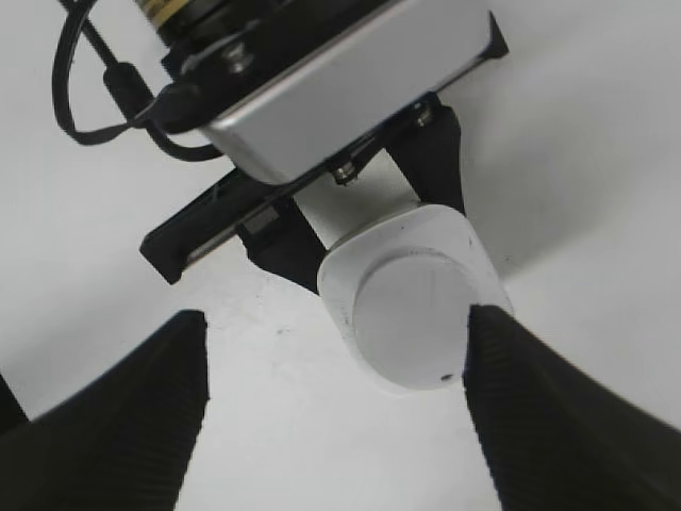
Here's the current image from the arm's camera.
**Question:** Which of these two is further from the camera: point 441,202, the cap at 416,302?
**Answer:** The more distant is point 441,202.

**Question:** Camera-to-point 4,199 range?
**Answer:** Estimated at 294mm.

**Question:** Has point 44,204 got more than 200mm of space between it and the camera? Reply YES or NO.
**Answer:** YES

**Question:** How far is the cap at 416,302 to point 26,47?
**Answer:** My estimate is 267mm.

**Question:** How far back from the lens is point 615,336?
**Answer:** Looks like 251mm.

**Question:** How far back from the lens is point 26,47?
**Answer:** It's roughly 285mm from the lens.

